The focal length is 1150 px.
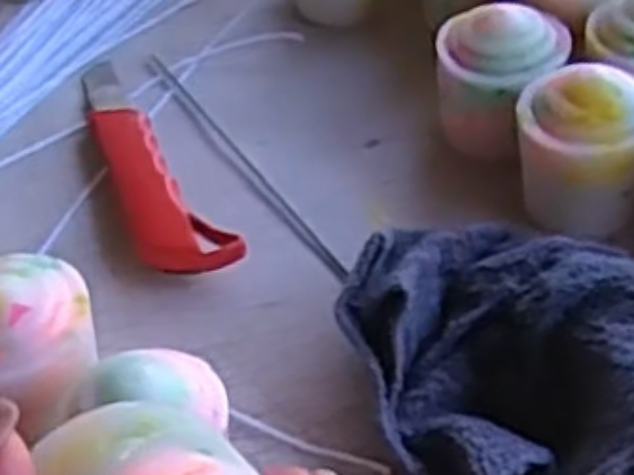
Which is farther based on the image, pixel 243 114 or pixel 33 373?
pixel 243 114

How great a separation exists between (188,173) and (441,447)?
0.636 ft

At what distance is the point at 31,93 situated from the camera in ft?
1.92

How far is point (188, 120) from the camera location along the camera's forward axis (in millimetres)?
565

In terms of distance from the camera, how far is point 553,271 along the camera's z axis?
1.403 ft

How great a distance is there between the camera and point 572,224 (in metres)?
0.49

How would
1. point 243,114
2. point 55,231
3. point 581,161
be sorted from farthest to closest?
1. point 243,114
2. point 55,231
3. point 581,161

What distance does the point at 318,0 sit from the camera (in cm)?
60.8

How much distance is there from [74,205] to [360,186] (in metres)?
0.13

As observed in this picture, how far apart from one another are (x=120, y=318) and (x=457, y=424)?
15.3 centimetres

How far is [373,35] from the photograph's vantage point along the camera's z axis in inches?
24.99

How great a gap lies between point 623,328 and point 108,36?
331mm

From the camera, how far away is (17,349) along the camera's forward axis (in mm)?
401

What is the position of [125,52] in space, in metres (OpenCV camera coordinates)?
(-0.102, -0.099, 0.607)

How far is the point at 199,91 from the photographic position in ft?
1.91

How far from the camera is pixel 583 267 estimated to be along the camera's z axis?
42.3 centimetres

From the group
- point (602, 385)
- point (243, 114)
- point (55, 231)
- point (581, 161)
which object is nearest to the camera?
point (602, 385)

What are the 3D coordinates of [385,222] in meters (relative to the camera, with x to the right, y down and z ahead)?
(0.030, -0.007, 0.517)

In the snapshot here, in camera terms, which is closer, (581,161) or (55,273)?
(55,273)

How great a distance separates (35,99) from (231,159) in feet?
0.38

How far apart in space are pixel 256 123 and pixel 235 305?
117 mm

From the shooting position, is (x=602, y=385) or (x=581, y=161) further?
(x=581, y=161)

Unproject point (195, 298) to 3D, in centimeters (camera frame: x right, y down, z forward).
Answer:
(-5.2, 2.6, 48.9)
